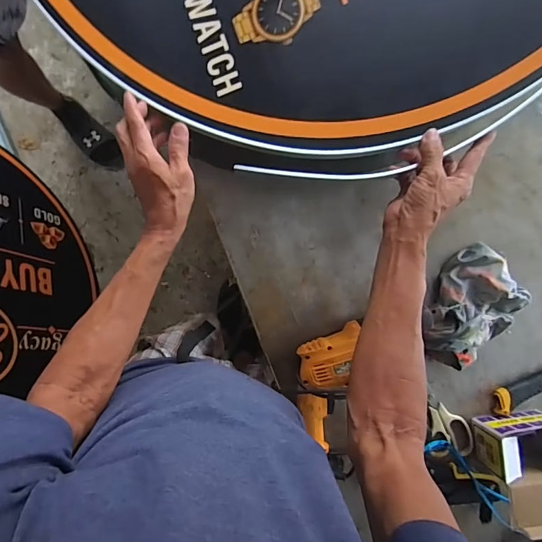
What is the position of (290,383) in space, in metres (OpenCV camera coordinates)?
(0.030, 0.195, 0.642)

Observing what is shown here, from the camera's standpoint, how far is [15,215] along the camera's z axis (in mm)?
1129

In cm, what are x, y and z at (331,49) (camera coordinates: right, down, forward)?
(6.8, -26.2, 51.9)

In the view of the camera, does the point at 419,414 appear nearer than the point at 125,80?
Yes

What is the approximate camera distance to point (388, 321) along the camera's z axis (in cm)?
45.7

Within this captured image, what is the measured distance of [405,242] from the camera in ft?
1.572

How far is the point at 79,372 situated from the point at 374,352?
33.2 cm

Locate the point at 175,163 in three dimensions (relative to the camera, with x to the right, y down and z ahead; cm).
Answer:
(-11.4, -12.2, 46.4)

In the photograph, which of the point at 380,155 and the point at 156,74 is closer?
the point at 156,74

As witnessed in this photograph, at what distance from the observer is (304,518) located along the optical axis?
0.258 meters

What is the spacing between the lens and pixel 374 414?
42.2 centimetres

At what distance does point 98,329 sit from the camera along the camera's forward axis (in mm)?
405

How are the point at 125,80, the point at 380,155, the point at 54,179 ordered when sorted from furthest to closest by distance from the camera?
the point at 54,179 → the point at 380,155 → the point at 125,80

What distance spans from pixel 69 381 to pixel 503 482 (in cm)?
66.5

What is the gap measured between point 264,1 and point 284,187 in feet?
0.770

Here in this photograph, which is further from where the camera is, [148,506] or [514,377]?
[514,377]

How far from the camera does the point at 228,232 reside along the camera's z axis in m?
0.651

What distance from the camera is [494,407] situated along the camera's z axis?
0.681m

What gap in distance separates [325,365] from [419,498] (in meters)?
0.279

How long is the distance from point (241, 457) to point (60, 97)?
1314 mm

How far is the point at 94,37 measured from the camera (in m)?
0.475

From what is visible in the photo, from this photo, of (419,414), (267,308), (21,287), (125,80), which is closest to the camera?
(419,414)

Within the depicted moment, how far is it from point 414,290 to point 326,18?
337 millimetres
